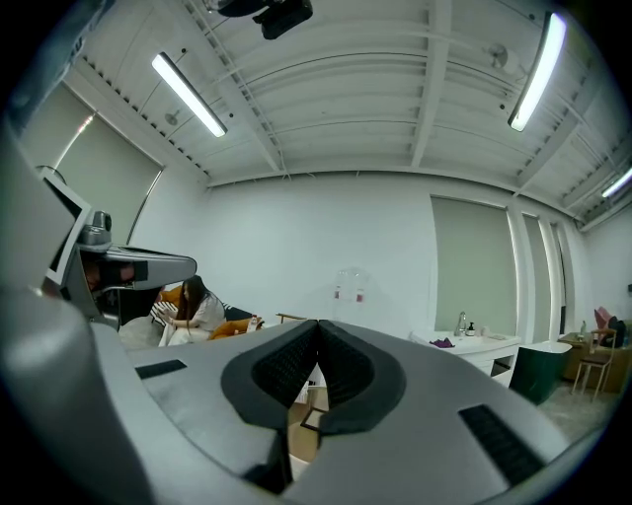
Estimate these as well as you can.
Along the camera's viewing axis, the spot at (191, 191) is 2.5 m out.
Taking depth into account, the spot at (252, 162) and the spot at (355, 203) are 1.9 m apart.
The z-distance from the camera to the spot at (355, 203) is 1.8 m.
